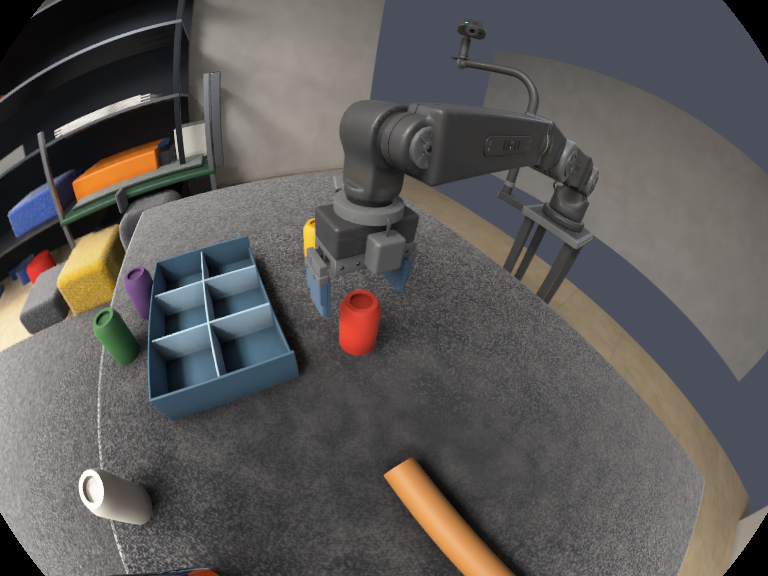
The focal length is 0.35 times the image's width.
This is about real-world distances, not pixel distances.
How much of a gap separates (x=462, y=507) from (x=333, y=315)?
34.3 centimetres

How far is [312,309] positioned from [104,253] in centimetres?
185.3

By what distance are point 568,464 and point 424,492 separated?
23.9 centimetres

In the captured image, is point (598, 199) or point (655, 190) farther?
point (598, 199)

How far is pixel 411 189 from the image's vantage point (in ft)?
10.408

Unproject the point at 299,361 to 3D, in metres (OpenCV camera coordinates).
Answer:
(-0.120, 0.105, 0.360)

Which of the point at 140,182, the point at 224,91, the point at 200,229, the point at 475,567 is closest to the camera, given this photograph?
the point at 475,567

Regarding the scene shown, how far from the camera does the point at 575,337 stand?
0.467 meters

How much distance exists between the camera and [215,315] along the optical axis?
38.5 cm

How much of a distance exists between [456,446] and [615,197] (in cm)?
460.2

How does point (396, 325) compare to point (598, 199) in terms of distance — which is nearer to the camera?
point (396, 325)

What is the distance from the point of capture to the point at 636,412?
32.3cm

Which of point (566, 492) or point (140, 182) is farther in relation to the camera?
point (140, 182)

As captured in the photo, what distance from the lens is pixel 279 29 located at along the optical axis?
1819mm

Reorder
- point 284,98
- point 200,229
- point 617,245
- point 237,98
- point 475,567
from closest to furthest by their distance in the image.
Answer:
point 475,567
point 200,229
point 237,98
point 284,98
point 617,245

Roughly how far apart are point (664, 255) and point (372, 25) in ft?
16.973

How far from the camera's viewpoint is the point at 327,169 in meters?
3.423

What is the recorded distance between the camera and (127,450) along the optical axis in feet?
0.619

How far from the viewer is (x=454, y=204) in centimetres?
300.7

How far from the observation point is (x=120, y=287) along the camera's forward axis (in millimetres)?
387

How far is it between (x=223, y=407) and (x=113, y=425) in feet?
0.643

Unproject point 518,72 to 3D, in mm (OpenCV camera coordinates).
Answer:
(404, -647, 549)

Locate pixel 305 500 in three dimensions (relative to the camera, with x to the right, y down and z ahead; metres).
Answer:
(-0.086, 0.233, 0.220)
